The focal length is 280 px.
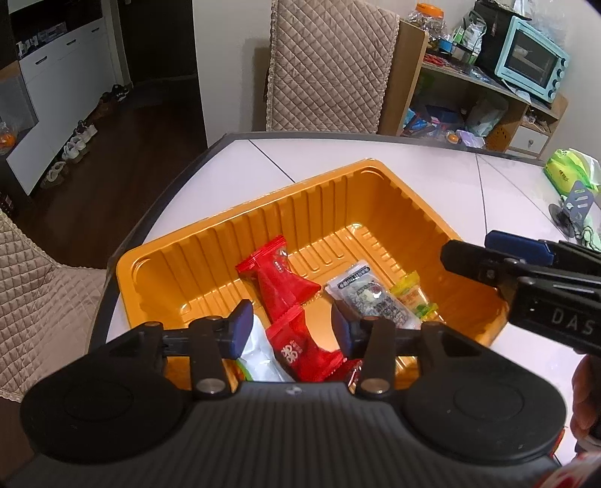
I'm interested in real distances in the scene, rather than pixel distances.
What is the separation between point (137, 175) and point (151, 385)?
1668 mm

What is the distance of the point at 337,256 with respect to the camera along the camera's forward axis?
0.939 ft

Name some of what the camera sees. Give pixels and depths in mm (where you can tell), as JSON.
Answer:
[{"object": "grey-and-white packet", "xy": [372, 300], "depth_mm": 232}, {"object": "white packet", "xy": [258, 356], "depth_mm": 197}, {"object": "red packet", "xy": [289, 296], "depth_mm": 230}, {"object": "small metal stand", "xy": [574, 207]}, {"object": "small yellow candy", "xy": [412, 296], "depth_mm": 251}, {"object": "green packet", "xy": [566, 173]}]

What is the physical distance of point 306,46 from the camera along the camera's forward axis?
0.775m

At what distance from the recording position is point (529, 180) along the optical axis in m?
0.437

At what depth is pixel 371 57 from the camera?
80.6 centimetres

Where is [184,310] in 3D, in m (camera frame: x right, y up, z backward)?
(-0.101, -0.067, -0.239)

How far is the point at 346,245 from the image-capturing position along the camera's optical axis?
295mm

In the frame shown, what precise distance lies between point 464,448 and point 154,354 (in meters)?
0.084

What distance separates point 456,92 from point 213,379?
154.1 cm

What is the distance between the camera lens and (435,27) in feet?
2.390

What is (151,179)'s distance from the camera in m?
1.392

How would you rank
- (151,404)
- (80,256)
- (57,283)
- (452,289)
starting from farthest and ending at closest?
(80,256), (57,283), (452,289), (151,404)

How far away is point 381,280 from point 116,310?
0.269 meters

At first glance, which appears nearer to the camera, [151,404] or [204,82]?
[151,404]

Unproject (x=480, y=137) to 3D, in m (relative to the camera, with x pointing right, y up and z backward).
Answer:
(0.792, 0.426, -0.944)

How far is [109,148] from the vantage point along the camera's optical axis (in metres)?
1.599

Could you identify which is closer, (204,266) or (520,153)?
(204,266)
